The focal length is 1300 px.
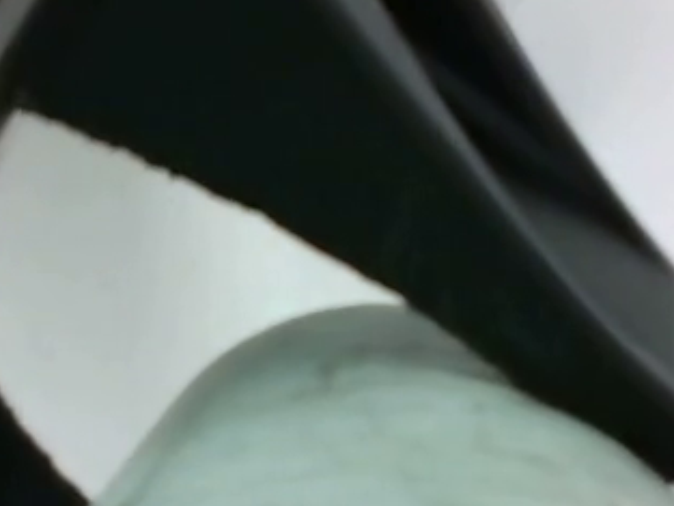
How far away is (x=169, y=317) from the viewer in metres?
0.723

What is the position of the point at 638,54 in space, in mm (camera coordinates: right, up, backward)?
(182, 119, -835)

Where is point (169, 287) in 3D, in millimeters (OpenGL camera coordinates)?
(-95, -19, -736)

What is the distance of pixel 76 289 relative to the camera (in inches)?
27.75

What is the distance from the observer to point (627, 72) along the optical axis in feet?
2.767

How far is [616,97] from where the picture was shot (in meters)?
0.854

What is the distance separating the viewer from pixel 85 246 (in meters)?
0.725

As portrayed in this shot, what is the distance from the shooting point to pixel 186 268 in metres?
0.751

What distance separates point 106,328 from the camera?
2.290ft

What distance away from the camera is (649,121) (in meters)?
0.840

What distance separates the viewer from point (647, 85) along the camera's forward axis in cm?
83.6
